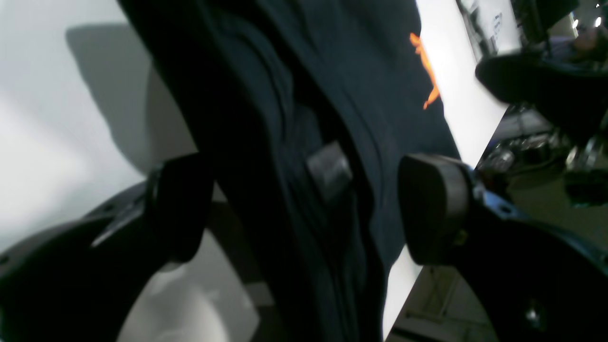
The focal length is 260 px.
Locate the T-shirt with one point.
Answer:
(285, 118)

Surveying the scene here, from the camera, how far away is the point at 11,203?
84mm
